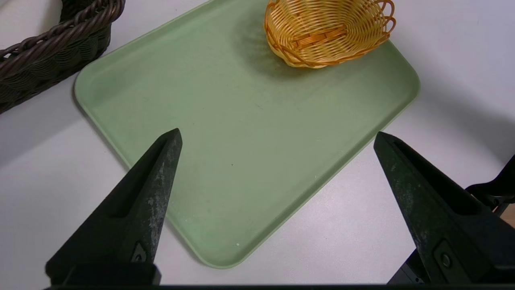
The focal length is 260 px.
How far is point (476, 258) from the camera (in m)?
0.066
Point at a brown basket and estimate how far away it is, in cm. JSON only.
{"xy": [324, 32], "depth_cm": 34.9}
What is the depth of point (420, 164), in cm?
9.5
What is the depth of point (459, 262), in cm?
7.1
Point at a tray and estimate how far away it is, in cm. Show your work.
Pixel: (276, 121)
Opposite edges: (185, 14), (323, 185)
Span in the image = √((323 − 185)² + (185 − 14)²) = 220 px
Actual span ≈ 27.3 cm
Depth = focal length × actual span ÷ span in the image = 260 × 27.3 ÷ 220 = 32.3 cm
